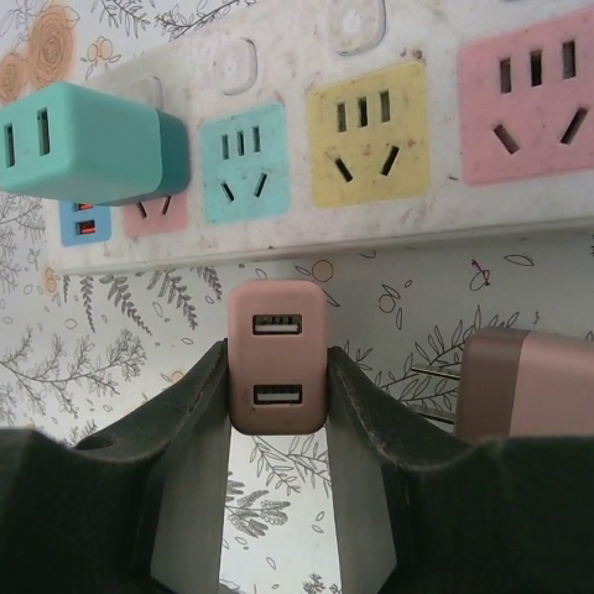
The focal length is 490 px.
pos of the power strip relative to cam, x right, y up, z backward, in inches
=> (0.1, 2.8, -5.5)
